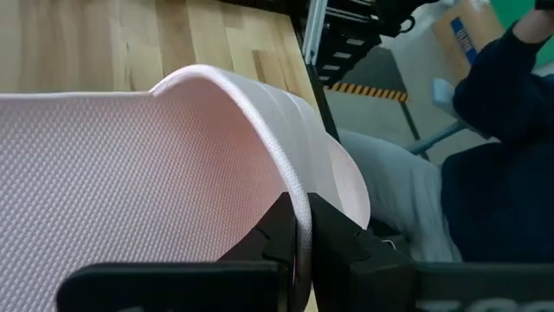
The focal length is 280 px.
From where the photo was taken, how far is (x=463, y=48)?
2.571m

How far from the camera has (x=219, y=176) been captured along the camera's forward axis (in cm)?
15.2

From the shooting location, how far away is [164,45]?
36.9cm

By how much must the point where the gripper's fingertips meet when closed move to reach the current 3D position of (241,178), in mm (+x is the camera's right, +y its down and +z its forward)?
(-30, -8, 42)

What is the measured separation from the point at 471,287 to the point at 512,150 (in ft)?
2.988

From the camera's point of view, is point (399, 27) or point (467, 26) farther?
point (467, 26)

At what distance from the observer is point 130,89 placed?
32.6cm

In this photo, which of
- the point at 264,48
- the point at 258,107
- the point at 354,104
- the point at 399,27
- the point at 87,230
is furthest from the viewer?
the point at 354,104

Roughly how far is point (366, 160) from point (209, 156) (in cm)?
65.1

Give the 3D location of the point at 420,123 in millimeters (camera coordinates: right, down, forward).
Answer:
(1065, -263, 2103)

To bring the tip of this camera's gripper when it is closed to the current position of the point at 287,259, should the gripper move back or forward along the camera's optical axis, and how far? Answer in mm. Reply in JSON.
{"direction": "back", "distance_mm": 50}

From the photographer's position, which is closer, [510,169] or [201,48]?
[201,48]

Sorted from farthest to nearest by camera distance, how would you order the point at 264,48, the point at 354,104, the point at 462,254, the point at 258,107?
1. the point at 354,104
2. the point at 462,254
3. the point at 264,48
4. the point at 258,107

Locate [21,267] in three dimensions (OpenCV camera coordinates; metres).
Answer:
(-0.104, 0.044, 0.113)

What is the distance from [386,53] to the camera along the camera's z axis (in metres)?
2.198

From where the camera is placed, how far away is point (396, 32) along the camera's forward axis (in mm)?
628

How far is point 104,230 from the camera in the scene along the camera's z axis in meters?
0.129

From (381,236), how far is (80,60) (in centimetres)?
73.7

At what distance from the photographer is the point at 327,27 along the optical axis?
0.552m

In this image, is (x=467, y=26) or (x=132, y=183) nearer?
(x=132, y=183)

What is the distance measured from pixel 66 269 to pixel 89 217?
23 mm

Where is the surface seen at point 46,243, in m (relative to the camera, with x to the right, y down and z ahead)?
(-0.099, 0.036, 0.118)

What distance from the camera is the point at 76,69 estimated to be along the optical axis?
30.8 cm

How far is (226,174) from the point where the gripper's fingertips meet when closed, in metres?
0.058

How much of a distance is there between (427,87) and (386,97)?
580 mm

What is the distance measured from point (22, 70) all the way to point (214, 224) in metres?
0.293

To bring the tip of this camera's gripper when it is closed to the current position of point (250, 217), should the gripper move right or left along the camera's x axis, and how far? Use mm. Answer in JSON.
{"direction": "left", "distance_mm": 25}
